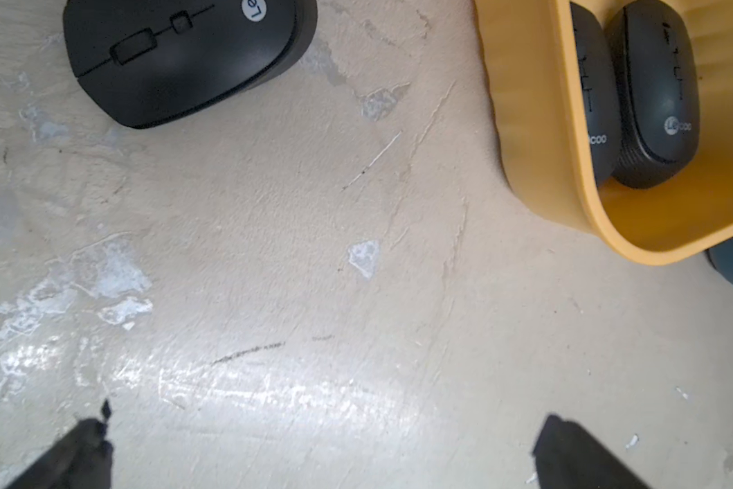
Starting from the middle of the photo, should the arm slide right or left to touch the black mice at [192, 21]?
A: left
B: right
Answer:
A
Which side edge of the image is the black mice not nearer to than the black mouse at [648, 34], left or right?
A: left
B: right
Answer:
B
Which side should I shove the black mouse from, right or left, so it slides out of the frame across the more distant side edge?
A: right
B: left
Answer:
A
